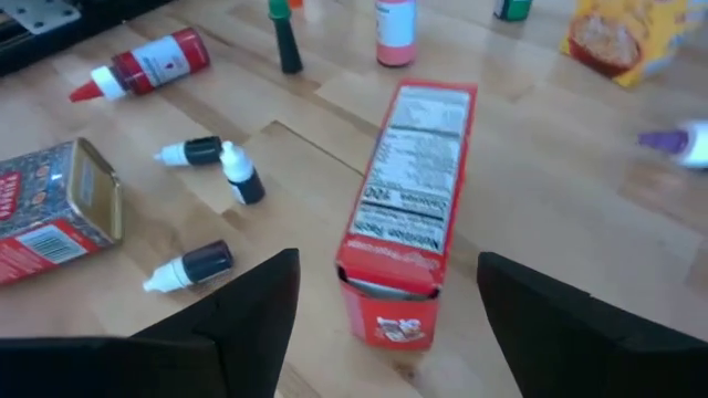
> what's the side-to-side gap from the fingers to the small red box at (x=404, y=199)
0.9 centimetres right.
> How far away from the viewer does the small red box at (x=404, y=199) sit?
Approx. 14.7 centimetres.
